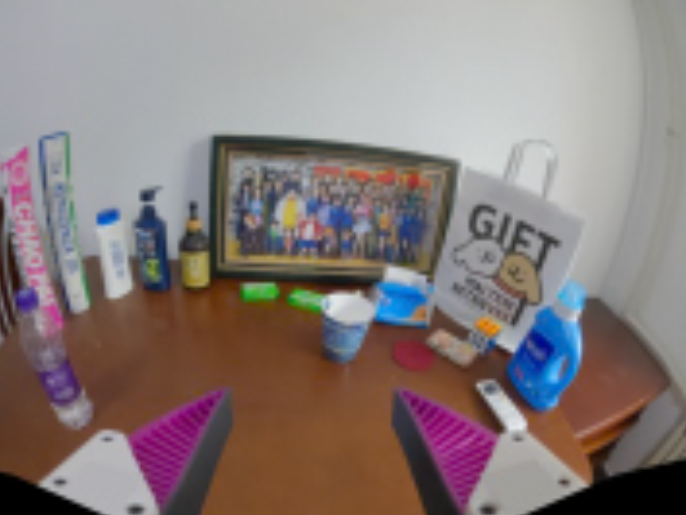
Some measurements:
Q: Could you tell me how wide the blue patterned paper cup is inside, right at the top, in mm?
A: about 87 millimeters
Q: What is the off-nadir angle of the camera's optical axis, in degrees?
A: about 64°
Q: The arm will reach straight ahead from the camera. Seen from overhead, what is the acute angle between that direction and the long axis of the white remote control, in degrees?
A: about 22°
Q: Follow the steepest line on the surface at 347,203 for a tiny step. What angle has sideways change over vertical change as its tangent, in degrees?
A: about 12°
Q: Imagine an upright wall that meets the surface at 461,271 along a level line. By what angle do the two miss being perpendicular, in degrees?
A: about 88°
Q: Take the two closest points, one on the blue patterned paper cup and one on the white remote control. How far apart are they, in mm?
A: about 231 millimeters
